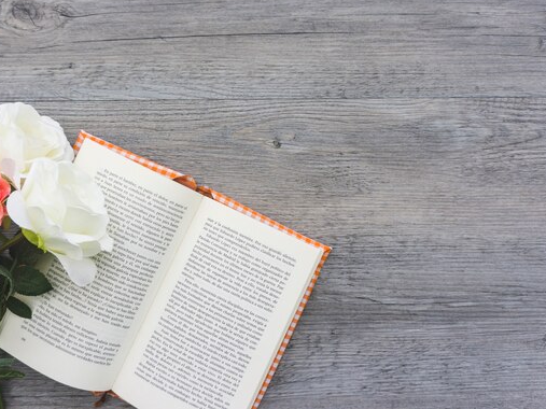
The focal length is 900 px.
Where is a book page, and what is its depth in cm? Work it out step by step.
Pixel: (117, 285)
Edges: (53, 378), (158, 175)
Span in the image = √((158 − 53)² + (378 − 175)²) = 229 px
Actual span ≈ 21.0 cm
Distance = focal length × actual span ÷ span in the image = 900 × 21.0 ÷ 229 = 82.5 cm
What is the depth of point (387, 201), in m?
0.867
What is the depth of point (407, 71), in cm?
86.9
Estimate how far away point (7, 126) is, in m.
0.762
